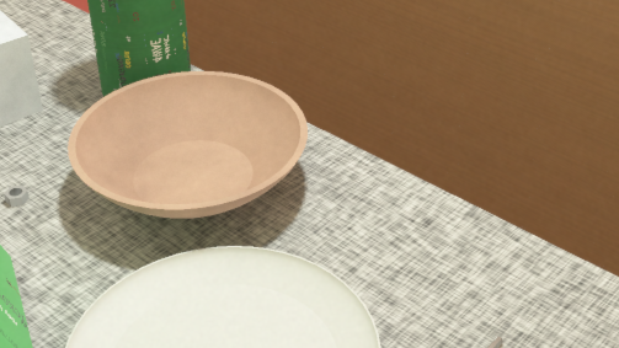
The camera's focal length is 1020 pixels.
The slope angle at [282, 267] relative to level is 26°.
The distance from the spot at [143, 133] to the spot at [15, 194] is 9.1cm.
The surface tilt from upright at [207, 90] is 39°.
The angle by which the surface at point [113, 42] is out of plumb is 0°.
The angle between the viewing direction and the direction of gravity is 52°.
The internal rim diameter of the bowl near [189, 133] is 14.0cm.
